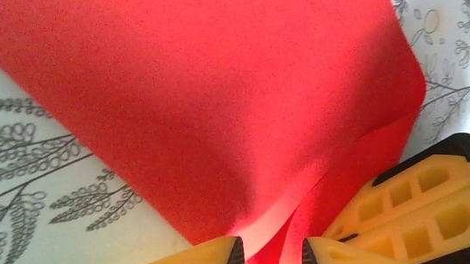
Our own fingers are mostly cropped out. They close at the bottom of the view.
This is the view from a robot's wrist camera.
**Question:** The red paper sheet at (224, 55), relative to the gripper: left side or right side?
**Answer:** left

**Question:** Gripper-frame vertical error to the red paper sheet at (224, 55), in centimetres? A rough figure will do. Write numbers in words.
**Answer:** five centimetres up

